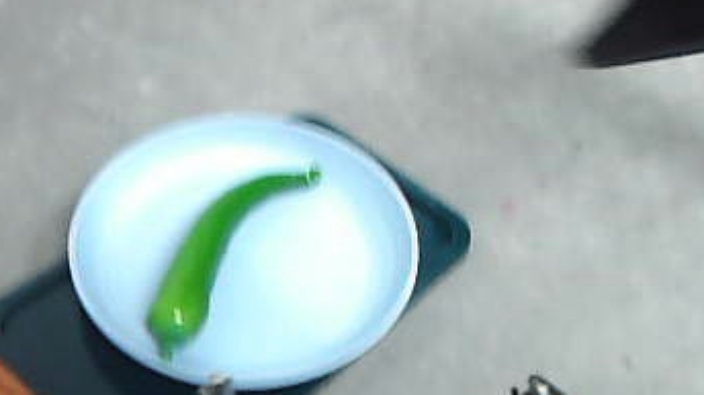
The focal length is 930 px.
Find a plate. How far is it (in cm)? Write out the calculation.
Position in the image: (320, 262)
Opposite edges: (70, 252), (416, 252)
Size in pixels = 416 - 70 = 346 px
True size ≈ 20.4 cm
Distance = focal length * true size / size in pixels = 930 * 20.4 / 346 = 54.8 cm
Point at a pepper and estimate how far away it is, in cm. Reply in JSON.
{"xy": [181, 312], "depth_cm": 51.3}
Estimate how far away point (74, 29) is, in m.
0.701
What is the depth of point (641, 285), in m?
0.597
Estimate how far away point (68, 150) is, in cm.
62.1
